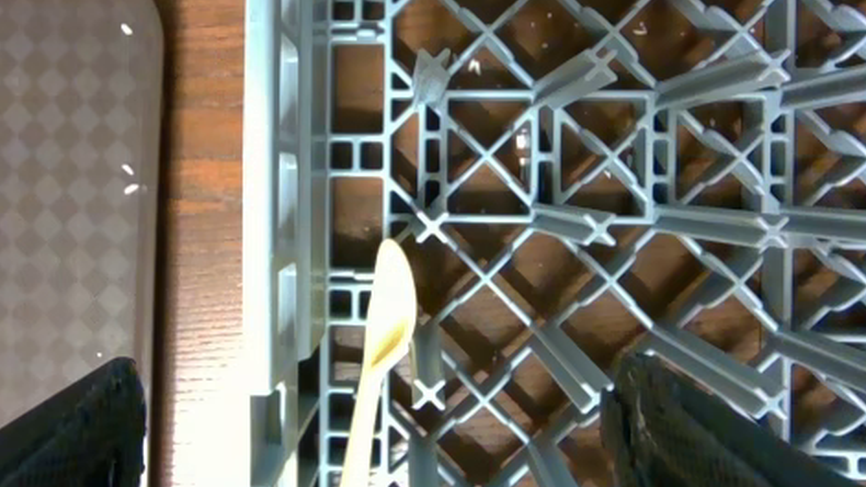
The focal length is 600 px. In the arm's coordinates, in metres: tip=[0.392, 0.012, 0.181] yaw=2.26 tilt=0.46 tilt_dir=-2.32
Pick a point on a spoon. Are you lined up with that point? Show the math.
Spoon: at (394, 291)
Spot straight below the gripper: (391, 284)
Offset right in the image ≈ 0.001 m
Offset up in the image ≈ -0.003 m
Image right, in the arm's axes = (cos(yaw), sin(yaw)) = (cos(2.26), sin(2.26)) = (-0.636, 0.772)
Image up, in the arm's axes = (-sin(yaw), cos(yaw)) = (-0.772, -0.636)
Move = offset right · image right + offset up · image up = 0.001 · (-0.636, 0.772) + (-0.003) · (-0.772, -0.636) = (0.002, 0.003) m
New position = tip + move = (0.392, 0.012) + (0.002, 0.003) = (0.394, 0.015) m
Distance to move = √(0.002² + 0.003²) = 0.004 m
Lined up (within 0.02 m)? 0.004 < 0.02, so yes
